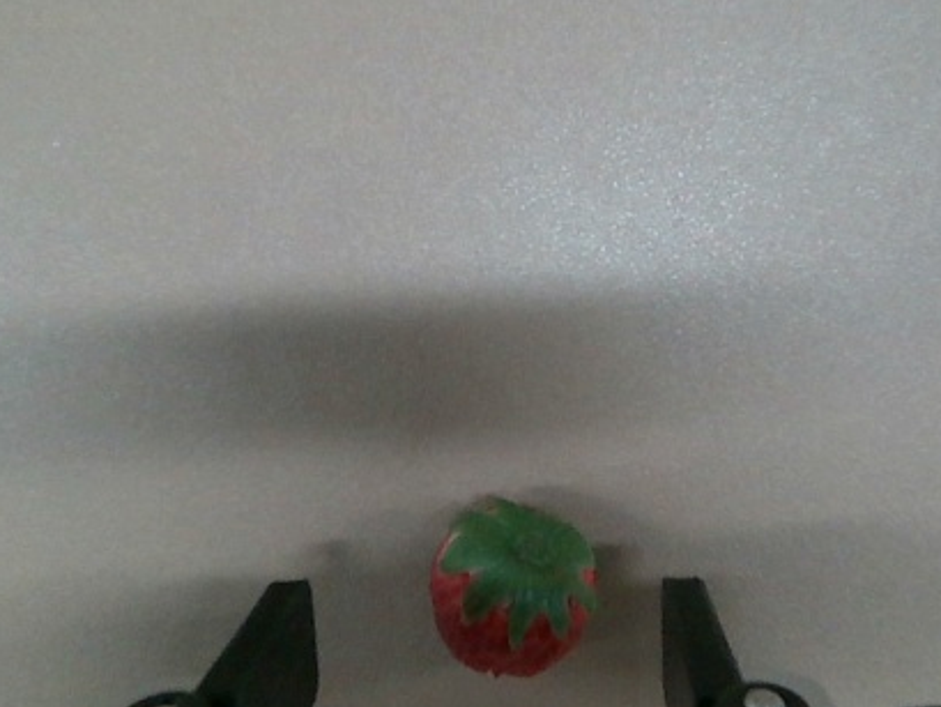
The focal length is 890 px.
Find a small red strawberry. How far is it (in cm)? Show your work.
Pixel: (514, 597)
Edge pixels: (471, 668), (549, 514)
Span in the image = sqrt((549 - 471)^2 + (668 - 514)^2) = 173 px
True span ≈ 3.0 cm
Distance = focal length * true span / span in the image = 890 * 3.0 / 173 = 15.4 cm
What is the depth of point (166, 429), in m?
0.174
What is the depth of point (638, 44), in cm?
17.1
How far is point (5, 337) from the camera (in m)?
0.173
